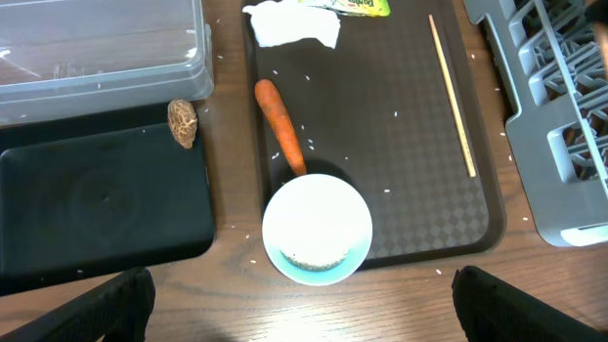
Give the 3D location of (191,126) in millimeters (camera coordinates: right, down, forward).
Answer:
(-130, -51, 365)

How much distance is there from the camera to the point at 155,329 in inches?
14.33

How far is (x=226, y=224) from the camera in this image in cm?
39.0

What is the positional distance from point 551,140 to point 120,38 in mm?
565

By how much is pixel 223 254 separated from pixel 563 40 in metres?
0.547

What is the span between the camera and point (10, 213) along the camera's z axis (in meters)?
0.381

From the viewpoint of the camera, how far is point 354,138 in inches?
16.35

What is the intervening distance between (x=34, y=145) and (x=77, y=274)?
0.174 m

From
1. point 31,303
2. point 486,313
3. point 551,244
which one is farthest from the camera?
point 551,244

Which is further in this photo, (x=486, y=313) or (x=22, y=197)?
(x=22, y=197)

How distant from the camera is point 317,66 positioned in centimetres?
43.3

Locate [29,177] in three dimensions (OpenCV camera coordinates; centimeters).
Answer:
(-34.0, 0.8, 39.1)

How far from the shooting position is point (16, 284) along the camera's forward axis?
36.6 centimetres

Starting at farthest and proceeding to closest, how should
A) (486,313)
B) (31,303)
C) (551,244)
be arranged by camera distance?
1. (551,244)
2. (31,303)
3. (486,313)

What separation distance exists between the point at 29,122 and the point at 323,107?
1.207ft

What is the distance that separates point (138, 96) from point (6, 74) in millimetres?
209

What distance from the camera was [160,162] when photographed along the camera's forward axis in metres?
0.400

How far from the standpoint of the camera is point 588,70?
1.411 feet

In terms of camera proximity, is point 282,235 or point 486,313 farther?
point 282,235

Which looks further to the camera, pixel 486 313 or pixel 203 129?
pixel 203 129

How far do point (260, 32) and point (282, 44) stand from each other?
3.3cm

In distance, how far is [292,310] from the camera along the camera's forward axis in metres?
0.374

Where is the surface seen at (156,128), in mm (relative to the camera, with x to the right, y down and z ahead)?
(-189, -55, 407)
